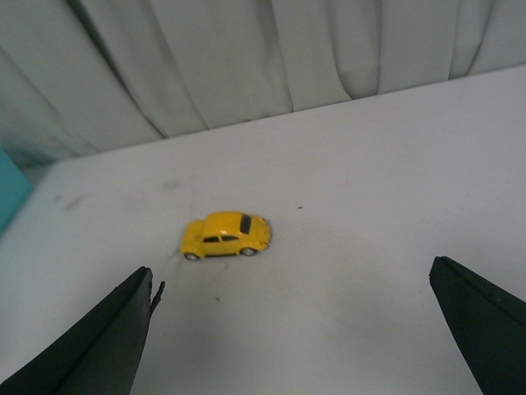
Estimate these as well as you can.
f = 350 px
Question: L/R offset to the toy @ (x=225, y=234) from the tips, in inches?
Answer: 1.3 inches to the left

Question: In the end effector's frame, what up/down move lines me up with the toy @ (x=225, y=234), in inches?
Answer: 5.9 inches down

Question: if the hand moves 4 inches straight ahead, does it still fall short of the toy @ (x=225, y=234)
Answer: yes

